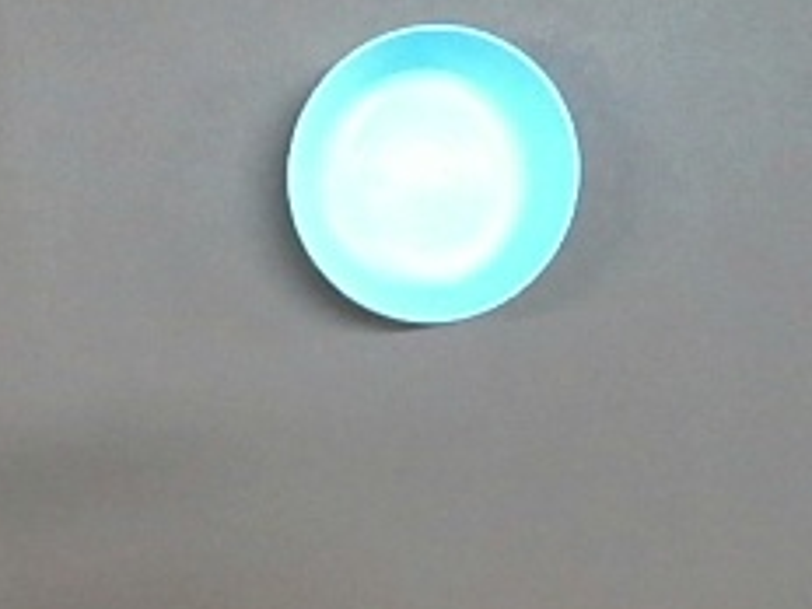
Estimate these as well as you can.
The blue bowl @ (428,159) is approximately 12.3 centimetres in width.
